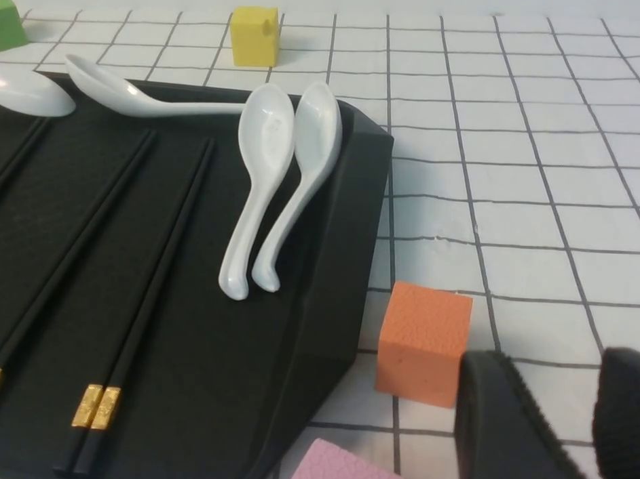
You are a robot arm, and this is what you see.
Looking at the orange cube located at (421,343) and the tray located at (347,217), what sits nearer the lens is the orange cube.
Pixel (407,132) lies at roughly 44.1 centimeters from the camera.
The photo places pixel (46,127) at a depth of 43.3 centimeters.
The scene depth at pixel (372,329) is 29.8 centimeters.
Relative to the camera, pixel (231,178) sits at a depth of 39.0 centimeters.
The distance from the camera to pixel (187,160) is 40.3 centimeters.
The z-distance from the camera to pixel (89,177) is 39.0 centimeters.
